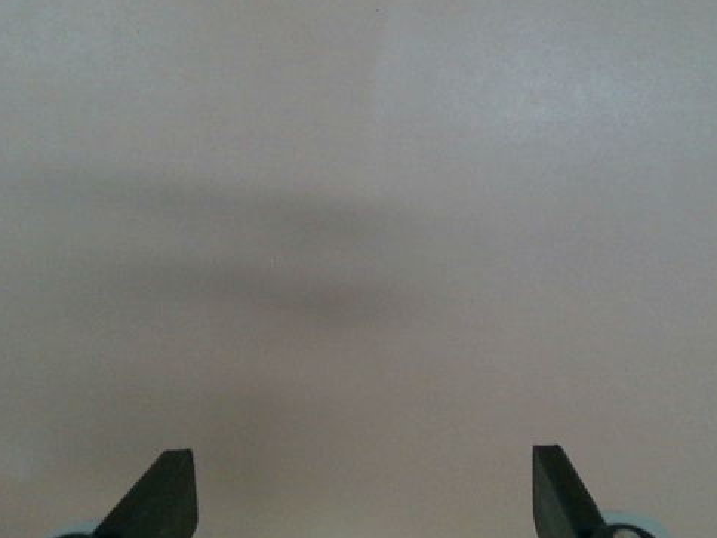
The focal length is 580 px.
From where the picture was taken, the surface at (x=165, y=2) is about 22.6 inches away.
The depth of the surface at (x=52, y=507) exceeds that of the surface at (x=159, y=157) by 4.6 inches.
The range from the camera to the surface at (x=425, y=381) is 24.6 inches.
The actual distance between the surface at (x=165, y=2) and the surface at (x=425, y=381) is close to 18.6 inches.
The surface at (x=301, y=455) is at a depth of 26.0 inches.
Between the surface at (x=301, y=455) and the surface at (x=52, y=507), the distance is 12.5 inches.
